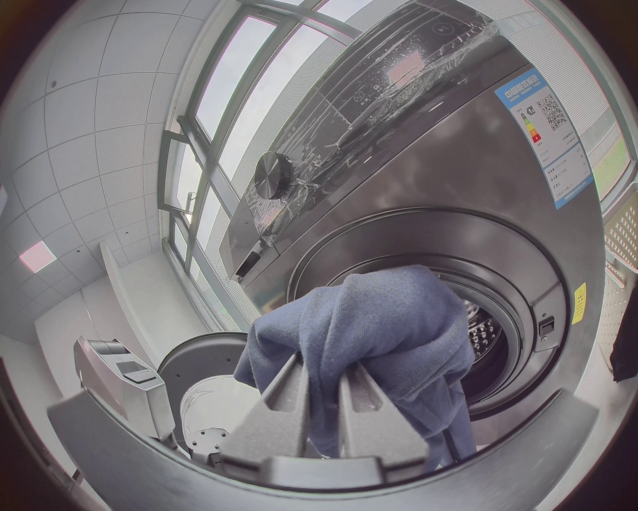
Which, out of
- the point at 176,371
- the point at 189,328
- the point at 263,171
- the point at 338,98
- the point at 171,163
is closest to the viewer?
the point at 338,98

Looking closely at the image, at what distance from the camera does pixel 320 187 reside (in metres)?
0.17

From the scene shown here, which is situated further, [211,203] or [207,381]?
[211,203]

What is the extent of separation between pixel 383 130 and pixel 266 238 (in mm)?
202

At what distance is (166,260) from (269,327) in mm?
4487

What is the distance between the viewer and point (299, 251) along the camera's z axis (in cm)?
23.5

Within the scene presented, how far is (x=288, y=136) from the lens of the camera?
0.570ft

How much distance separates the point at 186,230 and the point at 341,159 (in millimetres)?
3254

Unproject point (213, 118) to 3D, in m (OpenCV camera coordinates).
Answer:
(-1.048, -1.353, 1.264)

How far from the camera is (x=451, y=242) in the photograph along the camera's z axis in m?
0.14

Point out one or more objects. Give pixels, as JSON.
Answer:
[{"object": "blue cloth", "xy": [379, 313]}]

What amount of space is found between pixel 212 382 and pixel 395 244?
0.40m

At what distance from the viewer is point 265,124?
1.04 meters

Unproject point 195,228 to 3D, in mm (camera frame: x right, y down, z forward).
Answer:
(-1818, -388, 2197)

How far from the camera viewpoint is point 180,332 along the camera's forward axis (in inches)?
103.25

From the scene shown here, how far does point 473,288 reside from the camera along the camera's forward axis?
13.4 centimetres

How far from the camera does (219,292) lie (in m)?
2.37

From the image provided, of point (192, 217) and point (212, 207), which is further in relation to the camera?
point (192, 217)
